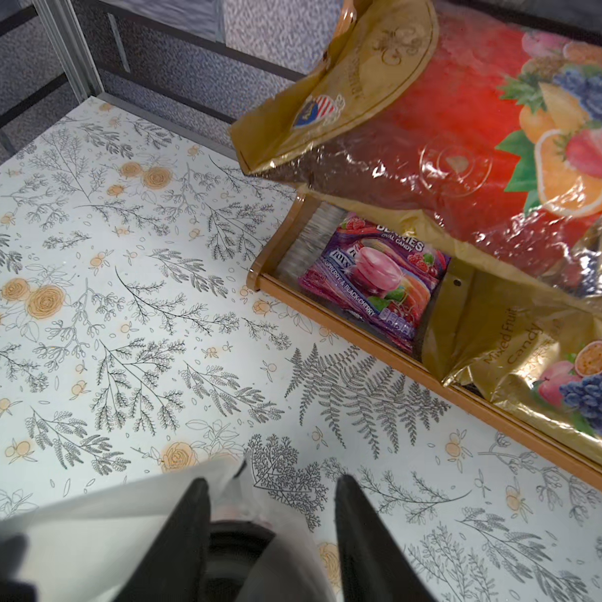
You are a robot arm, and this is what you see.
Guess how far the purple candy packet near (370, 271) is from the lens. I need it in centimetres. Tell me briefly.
Estimated at 35 cm.
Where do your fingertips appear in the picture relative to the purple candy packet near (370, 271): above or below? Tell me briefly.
In the picture, the fingertips are below the purple candy packet near (370, 271).
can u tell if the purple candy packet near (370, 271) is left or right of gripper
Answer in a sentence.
Pretty sure it's right.
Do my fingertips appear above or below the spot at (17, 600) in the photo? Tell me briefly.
In the photo, the fingertips are above the spot at (17, 600).
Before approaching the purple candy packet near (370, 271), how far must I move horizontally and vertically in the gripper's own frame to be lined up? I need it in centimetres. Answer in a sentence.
The gripper should go 10 cm right and 4 cm down.
